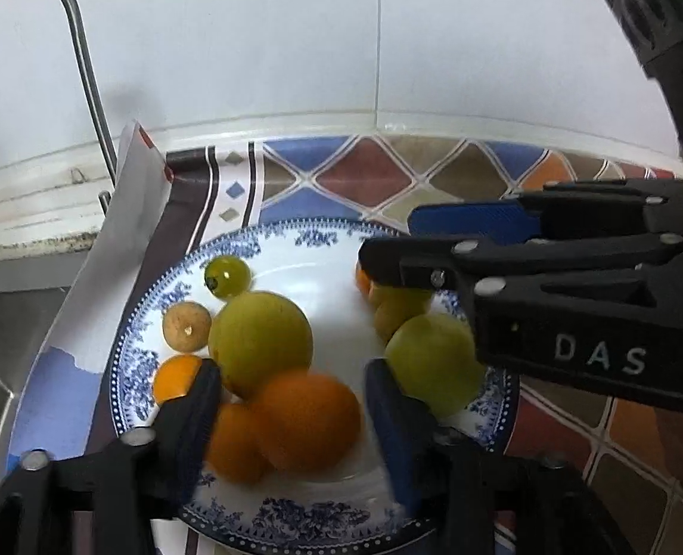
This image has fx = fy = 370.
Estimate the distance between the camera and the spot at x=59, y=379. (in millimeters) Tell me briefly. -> I'd estimate 160 millimeters.
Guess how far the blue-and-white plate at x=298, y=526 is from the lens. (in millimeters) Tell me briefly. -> About 117 millimeters from the camera.
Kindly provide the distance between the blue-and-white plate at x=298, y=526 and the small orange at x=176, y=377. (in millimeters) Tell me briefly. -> ~80 millimeters
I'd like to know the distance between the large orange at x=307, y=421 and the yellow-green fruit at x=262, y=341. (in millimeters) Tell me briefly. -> Close to 48 millimeters.
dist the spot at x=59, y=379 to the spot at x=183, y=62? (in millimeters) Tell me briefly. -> Roughly 264 millimeters in a straight line.
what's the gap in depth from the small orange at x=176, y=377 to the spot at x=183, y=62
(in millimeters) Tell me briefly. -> 112 millimeters.
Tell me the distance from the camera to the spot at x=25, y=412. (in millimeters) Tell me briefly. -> It's about 137 millimeters away.
